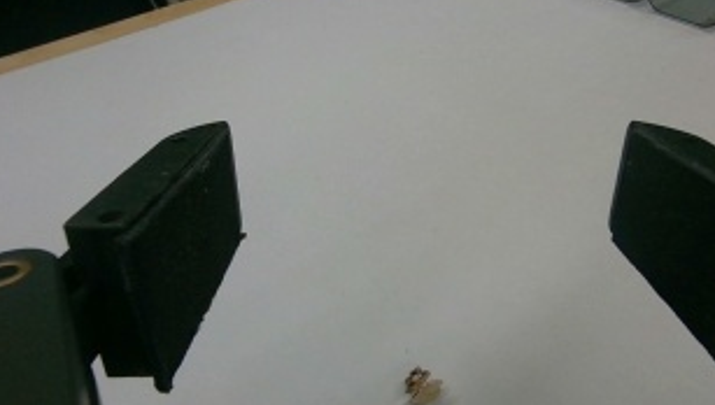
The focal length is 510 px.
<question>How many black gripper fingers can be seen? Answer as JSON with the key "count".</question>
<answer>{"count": 2}</answer>
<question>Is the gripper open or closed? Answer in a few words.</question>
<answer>It is open.</answer>
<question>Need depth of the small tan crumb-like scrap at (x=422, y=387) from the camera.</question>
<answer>7.2 inches</answer>
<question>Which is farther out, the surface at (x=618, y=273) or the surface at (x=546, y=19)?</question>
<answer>The surface at (x=546, y=19)</answer>
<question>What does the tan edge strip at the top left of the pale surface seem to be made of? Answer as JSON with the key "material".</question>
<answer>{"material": "wood"}</answer>
